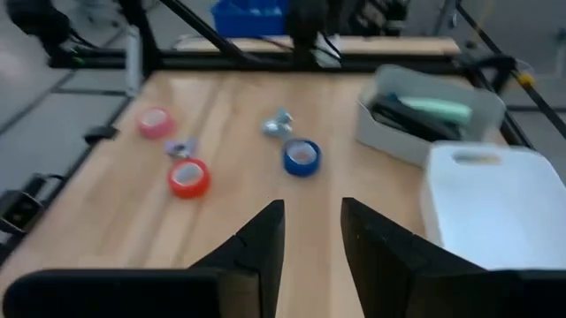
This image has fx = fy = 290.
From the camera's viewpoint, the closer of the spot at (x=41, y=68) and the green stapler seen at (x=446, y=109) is the green stapler seen at (x=446, y=109).
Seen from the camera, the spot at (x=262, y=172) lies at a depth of 18 inches.
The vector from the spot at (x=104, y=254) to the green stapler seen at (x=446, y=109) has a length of 22 inches.
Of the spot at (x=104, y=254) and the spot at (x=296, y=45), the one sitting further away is the spot at (x=296, y=45).
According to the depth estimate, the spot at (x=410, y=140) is 17 inches from the camera.
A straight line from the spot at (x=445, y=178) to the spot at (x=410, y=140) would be 3 inches long.
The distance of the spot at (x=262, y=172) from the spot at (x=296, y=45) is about 13 inches.
